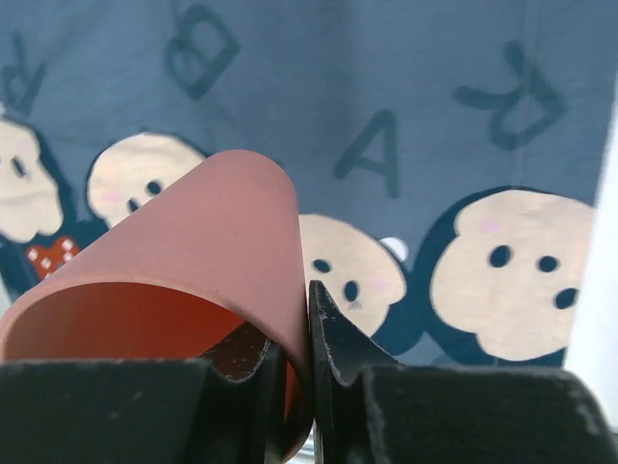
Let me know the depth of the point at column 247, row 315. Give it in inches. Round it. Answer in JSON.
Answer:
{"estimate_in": 3}
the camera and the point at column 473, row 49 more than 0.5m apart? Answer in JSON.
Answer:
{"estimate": false}
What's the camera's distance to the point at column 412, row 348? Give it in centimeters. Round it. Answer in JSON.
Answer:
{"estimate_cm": 32}
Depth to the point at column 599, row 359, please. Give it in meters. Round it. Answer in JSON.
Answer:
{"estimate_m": 0.28}
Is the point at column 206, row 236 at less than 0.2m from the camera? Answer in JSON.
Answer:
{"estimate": true}
